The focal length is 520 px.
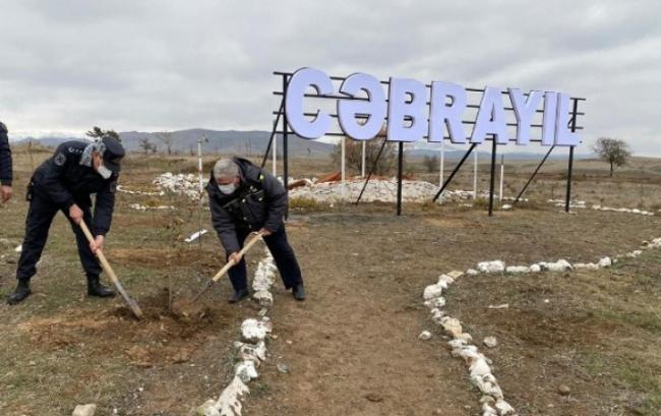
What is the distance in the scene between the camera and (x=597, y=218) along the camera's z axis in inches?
550

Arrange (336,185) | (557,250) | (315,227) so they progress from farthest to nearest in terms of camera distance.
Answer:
1. (336,185)
2. (315,227)
3. (557,250)

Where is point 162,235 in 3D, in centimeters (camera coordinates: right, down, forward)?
(-300, 49, 919)

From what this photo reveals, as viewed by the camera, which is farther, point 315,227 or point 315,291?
point 315,227

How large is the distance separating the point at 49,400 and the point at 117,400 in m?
0.42

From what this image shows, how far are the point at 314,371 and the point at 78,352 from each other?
6.16 feet

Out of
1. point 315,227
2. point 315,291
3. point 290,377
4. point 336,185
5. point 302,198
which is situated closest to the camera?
point 290,377

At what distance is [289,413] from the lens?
11.8 feet

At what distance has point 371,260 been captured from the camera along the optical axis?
8.12 metres

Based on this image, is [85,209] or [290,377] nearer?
[290,377]

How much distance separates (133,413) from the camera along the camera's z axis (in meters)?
3.33

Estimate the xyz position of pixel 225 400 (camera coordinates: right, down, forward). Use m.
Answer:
(-0.71, 1.30, 3.48)

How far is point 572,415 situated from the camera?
3629 millimetres

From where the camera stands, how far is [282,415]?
11.7 feet

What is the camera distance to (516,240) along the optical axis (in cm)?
1002

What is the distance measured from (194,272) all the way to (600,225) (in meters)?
10.2

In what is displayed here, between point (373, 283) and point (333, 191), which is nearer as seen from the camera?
point (373, 283)

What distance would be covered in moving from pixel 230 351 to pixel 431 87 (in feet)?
33.5

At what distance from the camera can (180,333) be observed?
4531 mm

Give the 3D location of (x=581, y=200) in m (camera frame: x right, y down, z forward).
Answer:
(10.47, -0.30, 21.53)

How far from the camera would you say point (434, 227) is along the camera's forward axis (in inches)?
450

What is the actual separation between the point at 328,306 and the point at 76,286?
2865mm

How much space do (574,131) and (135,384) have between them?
1510cm
